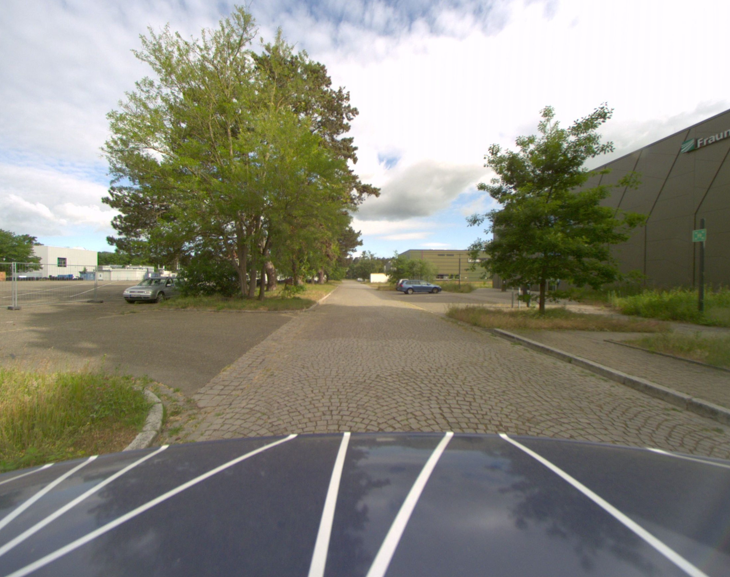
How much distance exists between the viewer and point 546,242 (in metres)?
9.40

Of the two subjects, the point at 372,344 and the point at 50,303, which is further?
the point at 50,303

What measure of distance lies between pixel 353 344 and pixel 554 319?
7.60m

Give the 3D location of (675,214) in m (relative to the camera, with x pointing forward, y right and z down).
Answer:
(18.98, 18.26, -4.37)

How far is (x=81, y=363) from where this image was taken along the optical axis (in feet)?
18.2

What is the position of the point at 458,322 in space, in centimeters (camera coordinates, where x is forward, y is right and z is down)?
(1221, 361, 131)

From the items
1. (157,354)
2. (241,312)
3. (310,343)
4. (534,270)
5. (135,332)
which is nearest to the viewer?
(157,354)

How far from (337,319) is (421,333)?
13.3ft

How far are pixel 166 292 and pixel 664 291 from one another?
2795cm

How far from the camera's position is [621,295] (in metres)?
18.3

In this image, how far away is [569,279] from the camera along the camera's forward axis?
10279 millimetres

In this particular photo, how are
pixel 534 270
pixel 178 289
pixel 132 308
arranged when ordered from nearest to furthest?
pixel 534 270 → pixel 132 308 → pixel 178 289

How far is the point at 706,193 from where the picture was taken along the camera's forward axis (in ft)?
56.7

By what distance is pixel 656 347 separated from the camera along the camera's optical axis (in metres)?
6.82

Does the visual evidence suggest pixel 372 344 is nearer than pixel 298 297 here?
Yes

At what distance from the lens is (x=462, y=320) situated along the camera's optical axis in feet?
39.8

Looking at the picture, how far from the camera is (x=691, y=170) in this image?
59.1 feet

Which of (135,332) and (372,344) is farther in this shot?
(135,332)

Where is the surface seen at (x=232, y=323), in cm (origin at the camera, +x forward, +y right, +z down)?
(1050, -472, 124)

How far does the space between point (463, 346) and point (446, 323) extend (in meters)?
4.00

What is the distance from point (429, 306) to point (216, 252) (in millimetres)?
13645

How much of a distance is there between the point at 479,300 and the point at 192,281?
1927 centimetres

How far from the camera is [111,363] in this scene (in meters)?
5.61
